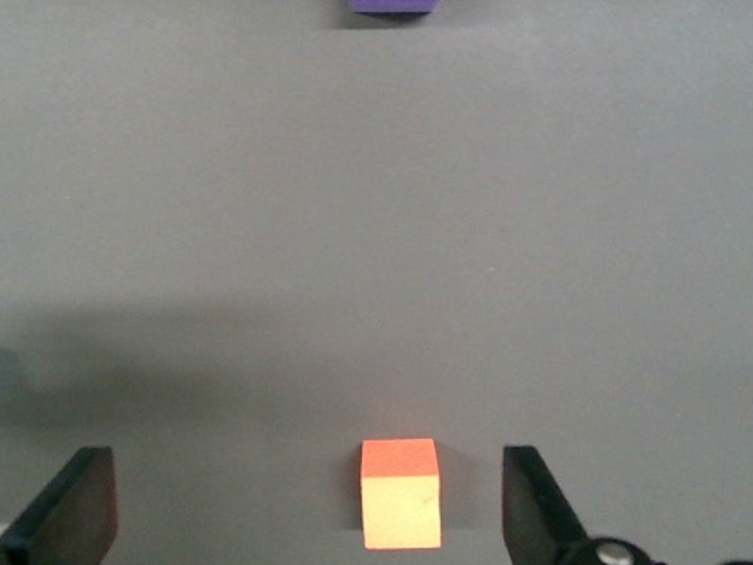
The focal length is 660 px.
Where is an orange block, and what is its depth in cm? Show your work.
Pixel: (400, 477)
Opposite edges: (401, 439), (401, 548)
Span in the image = 548 − 439 = 109 px
Physical span ≈ 8.4 cm
Distance from the camera = focal length × physical span ÷ span in the image = 660 × 8.4 ÷ 109 = 50.9 cm
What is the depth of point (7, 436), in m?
0.59
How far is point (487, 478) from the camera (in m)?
0.57
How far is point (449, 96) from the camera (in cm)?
51.9
